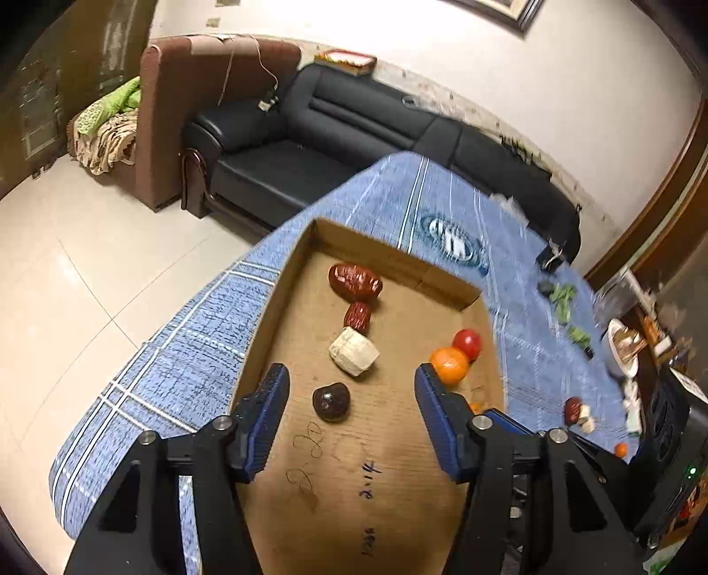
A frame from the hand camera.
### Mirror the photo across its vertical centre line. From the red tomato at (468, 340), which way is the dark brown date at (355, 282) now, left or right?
right

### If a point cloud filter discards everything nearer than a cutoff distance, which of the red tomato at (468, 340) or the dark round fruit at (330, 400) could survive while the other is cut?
the red tomato

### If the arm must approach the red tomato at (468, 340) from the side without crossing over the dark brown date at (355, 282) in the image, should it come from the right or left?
right

